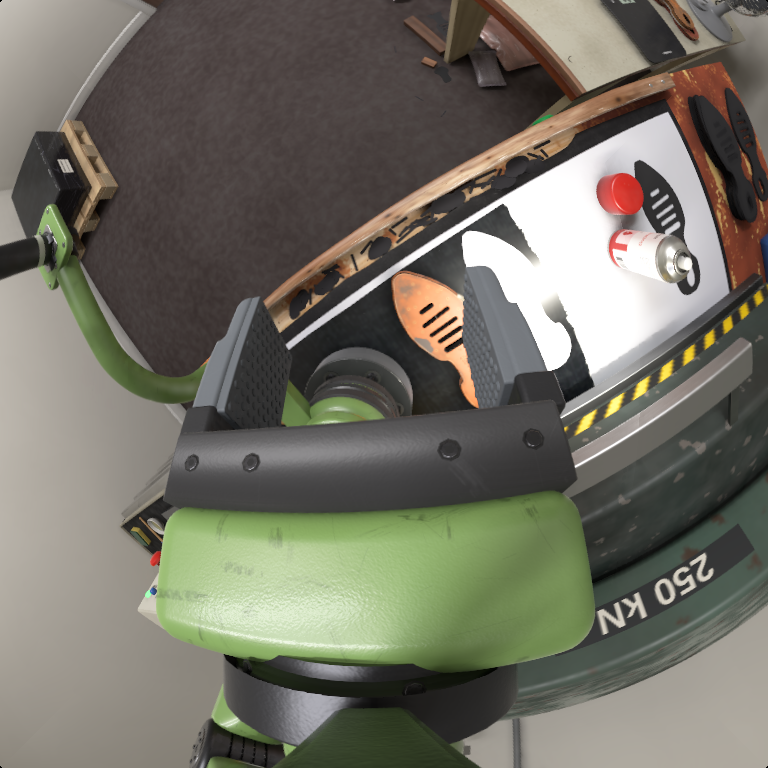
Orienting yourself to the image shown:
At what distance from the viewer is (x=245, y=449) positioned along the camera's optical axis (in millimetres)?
70

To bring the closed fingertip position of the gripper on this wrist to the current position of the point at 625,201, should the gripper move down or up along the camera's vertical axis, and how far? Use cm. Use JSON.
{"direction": "up", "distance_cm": 23.3}

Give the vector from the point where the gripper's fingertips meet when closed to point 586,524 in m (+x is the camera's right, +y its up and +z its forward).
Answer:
(0.234, -0.185, 0.165)

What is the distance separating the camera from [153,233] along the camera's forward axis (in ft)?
4.430

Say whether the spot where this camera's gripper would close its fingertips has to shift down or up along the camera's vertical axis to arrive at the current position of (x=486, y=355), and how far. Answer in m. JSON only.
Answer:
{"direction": "down", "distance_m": 0.019}

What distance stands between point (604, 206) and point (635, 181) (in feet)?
0.224

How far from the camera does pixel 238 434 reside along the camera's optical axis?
7.2 centimetres

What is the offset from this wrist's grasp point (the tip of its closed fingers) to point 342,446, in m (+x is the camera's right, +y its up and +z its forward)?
(-0.002, -0.041, -0.061)

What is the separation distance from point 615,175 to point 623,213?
0.058 metres

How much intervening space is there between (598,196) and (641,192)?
0.071 meters

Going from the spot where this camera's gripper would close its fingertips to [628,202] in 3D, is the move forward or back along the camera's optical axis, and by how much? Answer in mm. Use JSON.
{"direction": "forward", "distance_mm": 195}

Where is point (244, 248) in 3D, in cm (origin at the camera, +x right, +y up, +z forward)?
(-66.7, 64.8, 137.1)

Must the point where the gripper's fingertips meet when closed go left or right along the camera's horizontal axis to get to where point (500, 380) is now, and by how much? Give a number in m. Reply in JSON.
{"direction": "right", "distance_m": 0.037}

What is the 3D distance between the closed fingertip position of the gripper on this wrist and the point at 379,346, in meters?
0.391

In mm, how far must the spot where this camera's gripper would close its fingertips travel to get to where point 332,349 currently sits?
409

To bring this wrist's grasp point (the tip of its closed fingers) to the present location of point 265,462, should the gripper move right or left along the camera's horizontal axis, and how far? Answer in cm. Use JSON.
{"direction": "left", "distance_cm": 1.9}

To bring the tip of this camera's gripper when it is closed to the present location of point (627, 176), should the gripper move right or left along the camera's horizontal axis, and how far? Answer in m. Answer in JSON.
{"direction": "right", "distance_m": 0.354}

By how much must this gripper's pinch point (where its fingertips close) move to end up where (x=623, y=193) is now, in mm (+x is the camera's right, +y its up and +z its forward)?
(347, 244, 191)

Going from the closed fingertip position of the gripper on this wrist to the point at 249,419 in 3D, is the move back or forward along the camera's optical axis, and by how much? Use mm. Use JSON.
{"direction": "back", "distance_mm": 27}

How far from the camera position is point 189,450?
71mm
